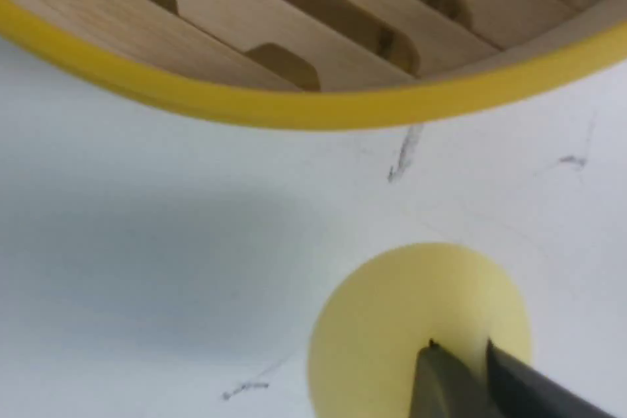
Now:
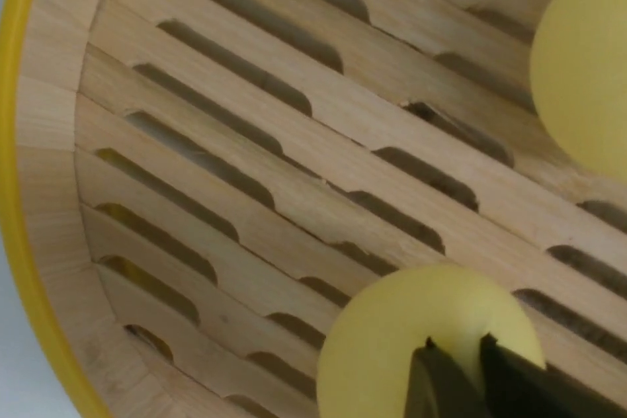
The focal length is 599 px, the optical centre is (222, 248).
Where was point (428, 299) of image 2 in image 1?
moved
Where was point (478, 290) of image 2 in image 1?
moved
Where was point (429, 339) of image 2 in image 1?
on the gripper
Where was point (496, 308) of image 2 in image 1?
moved
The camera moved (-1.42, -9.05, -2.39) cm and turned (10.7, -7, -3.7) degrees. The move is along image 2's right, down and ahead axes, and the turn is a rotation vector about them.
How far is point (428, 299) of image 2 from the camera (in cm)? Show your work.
Same point in image 1: it moved, so can't triangulate
Estimated depth ≈ 11.8 cm
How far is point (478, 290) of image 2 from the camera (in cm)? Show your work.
Same point in image 1: it moved, so can't triangulate
Estimated depth ≈ 11.8 cm
